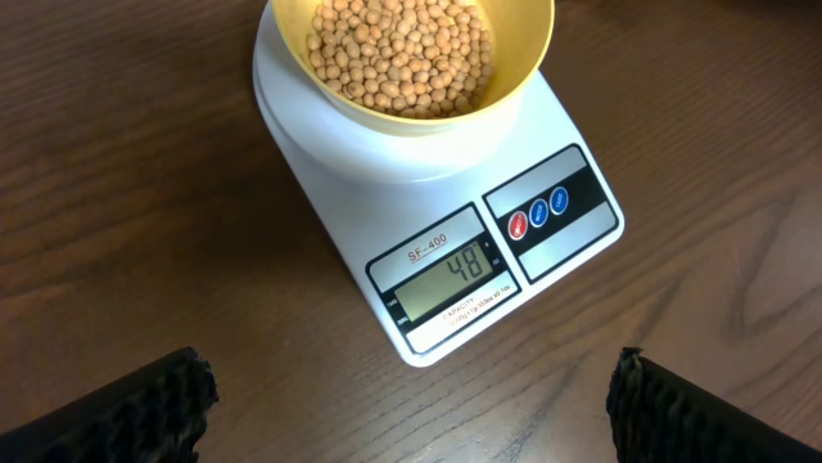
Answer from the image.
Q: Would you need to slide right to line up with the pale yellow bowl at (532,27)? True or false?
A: True.
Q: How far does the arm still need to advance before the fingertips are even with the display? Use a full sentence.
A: The display lies ahead of the gripper tips, along the gripper axis, by 0.115 m.
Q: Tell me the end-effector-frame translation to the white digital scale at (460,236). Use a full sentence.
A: The hand-frame displacement from the fingertips to the white digital scale at (460,236) is 0.025 m to the right, 0.027 m down and 0.127 m forward.
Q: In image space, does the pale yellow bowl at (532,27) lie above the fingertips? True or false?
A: True.
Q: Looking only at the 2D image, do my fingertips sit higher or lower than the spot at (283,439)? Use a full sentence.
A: The fingertips are higher in the 2D image.
